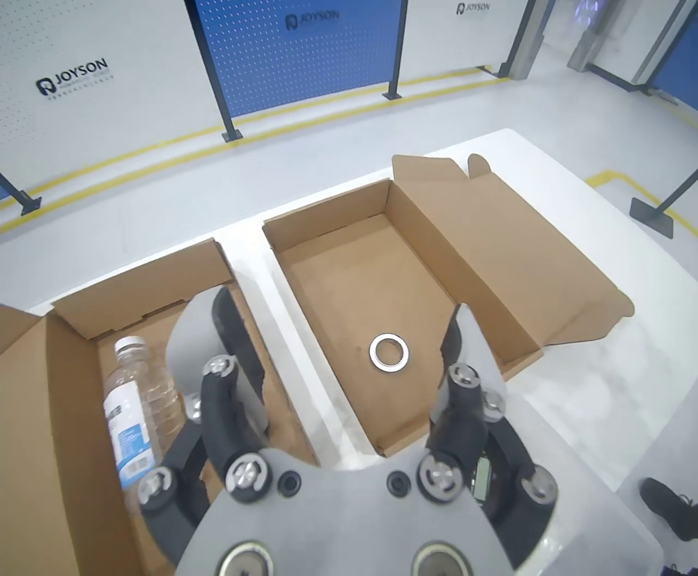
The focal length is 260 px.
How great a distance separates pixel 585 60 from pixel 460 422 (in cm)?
458.6

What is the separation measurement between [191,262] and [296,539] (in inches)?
14.06

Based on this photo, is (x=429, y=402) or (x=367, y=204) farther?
(x=367, y=204)

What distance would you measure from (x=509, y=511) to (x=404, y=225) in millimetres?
398

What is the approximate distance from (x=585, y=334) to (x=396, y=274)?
0.773 feet

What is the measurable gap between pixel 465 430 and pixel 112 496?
1.187 ft

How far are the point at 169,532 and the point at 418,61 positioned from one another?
3030mm

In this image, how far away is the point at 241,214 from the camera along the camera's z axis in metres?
1.575

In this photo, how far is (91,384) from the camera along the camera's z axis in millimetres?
295

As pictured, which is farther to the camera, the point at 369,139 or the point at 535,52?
the point at 535,52

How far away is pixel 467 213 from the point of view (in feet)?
1.333

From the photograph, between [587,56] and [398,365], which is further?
[587,56]

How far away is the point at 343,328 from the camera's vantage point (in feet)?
1.168

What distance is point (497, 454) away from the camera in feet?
0.262

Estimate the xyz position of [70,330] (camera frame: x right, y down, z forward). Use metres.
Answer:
(-0.342, 0.039, 0.305)

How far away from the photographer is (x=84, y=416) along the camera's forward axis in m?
0.266

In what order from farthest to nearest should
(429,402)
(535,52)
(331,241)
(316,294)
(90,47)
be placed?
(535,52)
(90,47)
(331,241)
(316,294)
(429,402)

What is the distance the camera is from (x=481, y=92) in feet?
7.462

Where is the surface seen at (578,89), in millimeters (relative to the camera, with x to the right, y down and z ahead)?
(2450, -2194, 2442)

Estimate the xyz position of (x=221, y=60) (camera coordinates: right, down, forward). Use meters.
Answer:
(-0.791, -1.543, 1.588)

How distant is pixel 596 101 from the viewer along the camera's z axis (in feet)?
7.643

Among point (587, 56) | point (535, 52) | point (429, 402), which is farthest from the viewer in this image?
point (587, 56)

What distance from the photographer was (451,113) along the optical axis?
209.4 cm
